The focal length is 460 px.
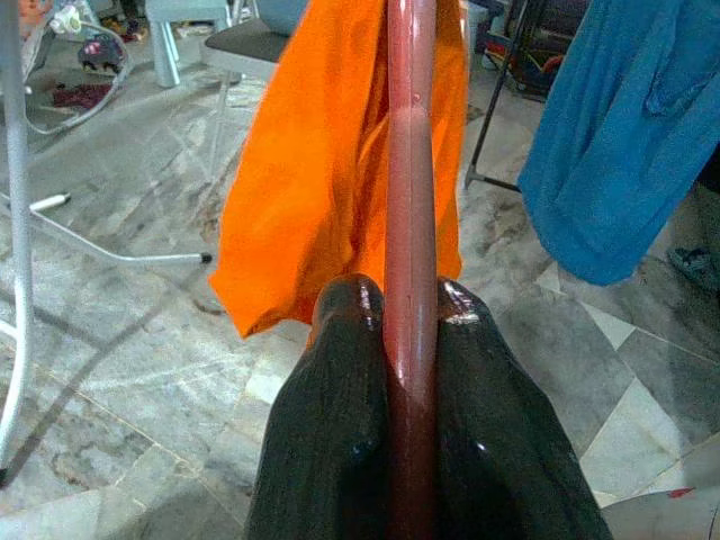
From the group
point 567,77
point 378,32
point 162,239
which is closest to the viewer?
point 378,32

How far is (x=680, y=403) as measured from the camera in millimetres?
959

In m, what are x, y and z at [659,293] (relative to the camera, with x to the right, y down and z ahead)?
(0.761, 0.060, 1.181)

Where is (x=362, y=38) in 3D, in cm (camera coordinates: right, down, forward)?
(-0.1, -6.0, 11.8)

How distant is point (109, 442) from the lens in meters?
0.81

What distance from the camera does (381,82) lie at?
0.384 feet

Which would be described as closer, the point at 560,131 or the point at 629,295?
the point at 560,131

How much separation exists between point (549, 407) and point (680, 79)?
3.091 feet

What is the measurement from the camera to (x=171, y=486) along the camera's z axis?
77.2cm

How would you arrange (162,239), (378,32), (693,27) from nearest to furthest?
(378,32) < (693,27) < (162,239)

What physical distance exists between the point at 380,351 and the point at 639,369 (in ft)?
3.73

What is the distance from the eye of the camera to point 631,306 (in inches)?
44.81

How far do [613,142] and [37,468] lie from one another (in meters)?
1.19

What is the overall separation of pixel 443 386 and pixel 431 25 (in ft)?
0.27

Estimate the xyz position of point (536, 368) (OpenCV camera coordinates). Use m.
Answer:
(0.369, 0.213, 0.990)

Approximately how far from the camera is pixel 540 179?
1058 millimetres

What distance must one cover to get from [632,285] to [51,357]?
4.477 feet

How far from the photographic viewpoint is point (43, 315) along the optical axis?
38.65 inches

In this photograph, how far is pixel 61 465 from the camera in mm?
781

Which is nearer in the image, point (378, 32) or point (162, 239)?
point (378, 32)

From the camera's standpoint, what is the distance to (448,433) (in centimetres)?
6.1

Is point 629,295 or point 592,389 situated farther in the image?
point 629,295

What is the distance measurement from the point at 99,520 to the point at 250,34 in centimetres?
107.8
